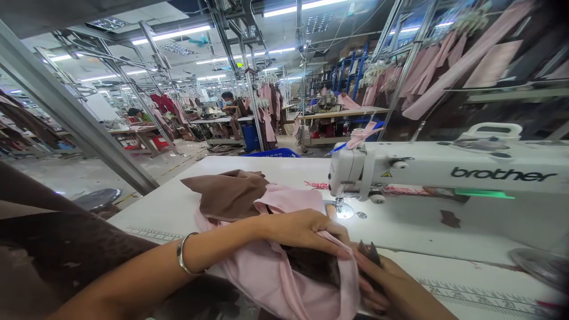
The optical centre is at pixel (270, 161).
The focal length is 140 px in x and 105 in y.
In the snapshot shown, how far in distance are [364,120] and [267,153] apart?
1369 millimetres

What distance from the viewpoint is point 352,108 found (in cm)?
182.2

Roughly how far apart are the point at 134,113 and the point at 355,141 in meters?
3.610

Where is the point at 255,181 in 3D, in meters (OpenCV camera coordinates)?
(-0.040, 0.072, 0.376)

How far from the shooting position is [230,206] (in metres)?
0.306

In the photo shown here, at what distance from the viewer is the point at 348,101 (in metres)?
1.793

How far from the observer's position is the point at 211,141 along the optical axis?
8.513ft

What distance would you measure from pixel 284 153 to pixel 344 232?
5.187ft

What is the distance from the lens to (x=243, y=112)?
2.122 metres

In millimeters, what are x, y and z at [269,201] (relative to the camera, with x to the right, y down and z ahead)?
(-1, 105, 278)

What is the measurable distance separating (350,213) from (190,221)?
16.58 inches

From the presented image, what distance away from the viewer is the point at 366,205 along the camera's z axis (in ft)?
1.152

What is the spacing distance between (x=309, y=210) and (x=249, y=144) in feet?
7.497

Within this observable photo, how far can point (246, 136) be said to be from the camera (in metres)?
2.268

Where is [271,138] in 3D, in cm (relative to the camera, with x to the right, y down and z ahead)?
(2.8, -47.6, 227.2)

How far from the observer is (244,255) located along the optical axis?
0.233 m

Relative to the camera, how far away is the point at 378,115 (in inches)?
69.16
